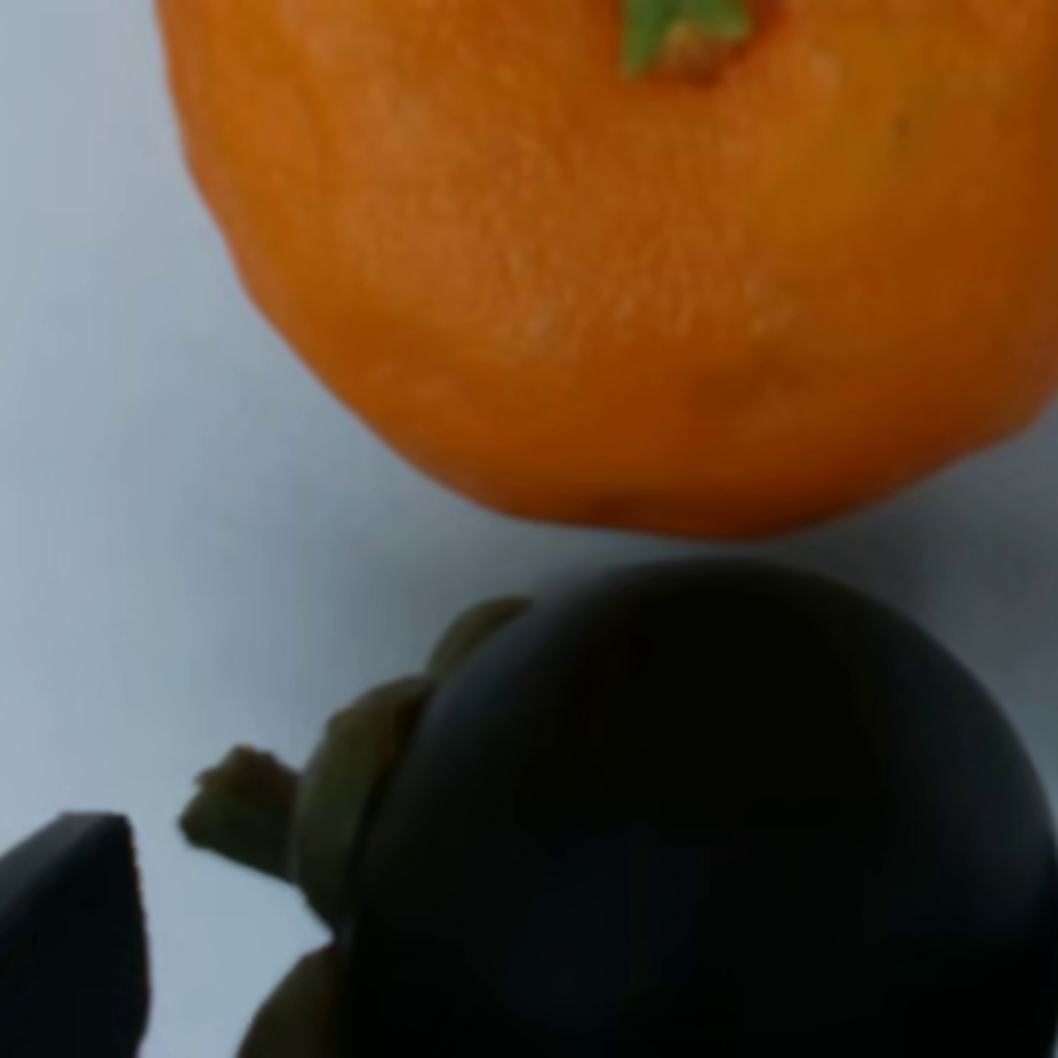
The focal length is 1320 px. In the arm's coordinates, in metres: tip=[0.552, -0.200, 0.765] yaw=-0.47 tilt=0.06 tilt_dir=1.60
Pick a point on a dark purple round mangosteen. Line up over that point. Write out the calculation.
Dark purple round mangosteen: at (704, 814)
Spot straight below the gripper: (647, 719)
Error right in the picture: about 0.003 m
Error up in the picture: about 0.018 m (measured parallel to the ground, though from here the point appears below the landing spot)
Picture right, in the arm's axes = (cos(yaw), sin(yaw)) = (cos(-0.47), sin(-0.47)) = (0.892, -0.453)
Picture up, in the arm's axes = (-sin(yaw), cos(yaw)) = (0.453, 0.892)
Move = error right * picture right + error up * picture up = 0.003 * (0.892, -0.453) + 0.018 * (0.453, 0.892) = (0.011, 0.015) m
Goal = tip + move = (0.552, -0.200) + (0.011, 0.015) = (0.563, -0.185) m
Length of the move = sqrt(0.011^2 + 0.015^2) = 0.019 m
Already lined up (within 0.02 m)? 0.019 < 0.02, so yes
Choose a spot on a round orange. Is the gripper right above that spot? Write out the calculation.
Round orange: at (673, 243)
Spot straight below the gripper: (647, 719)
Error right in the picture: about 0.001 m
Error up in the picture: about 0.058 m
Picture right, in the arm's axes = (cos(yaw), sin(yaw)) = (cos(-0.47), sin(-0.47)) = (0.892, -0.453)
Picture up, in the arm's axes = (-sin(yaw), cos(yaw)) = (0.453, 0.892)
Move = error right * picture right + error up * picture up = 0.001 * (0.892, -0.453) + 0.058 * (0.453, 0.892) = (0.027, 0.051) m
Goal = tip + move = (0.552, -0.200) + (0.027, 0.051) = (0.579, -0.149) m
Length of the move = sqrt(0.027^2 + 0.051^2) = 0.058 m
Lined up (within 0.02 m)? 0.058 >= 0.02, so no
